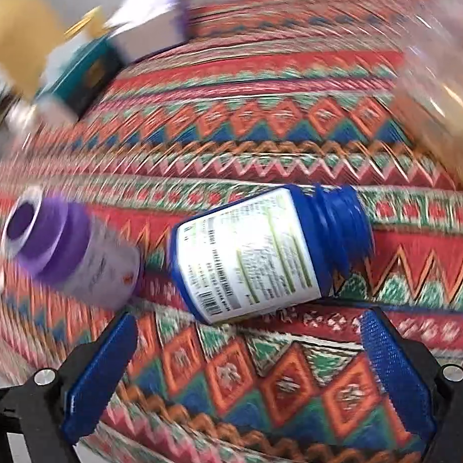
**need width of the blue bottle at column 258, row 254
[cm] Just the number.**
5.8

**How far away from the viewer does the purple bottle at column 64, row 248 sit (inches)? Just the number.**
6.2

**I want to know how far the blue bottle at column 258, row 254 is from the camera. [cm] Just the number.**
14.0

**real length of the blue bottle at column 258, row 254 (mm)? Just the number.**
102

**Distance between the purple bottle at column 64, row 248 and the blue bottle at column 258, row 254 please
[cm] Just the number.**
11.3

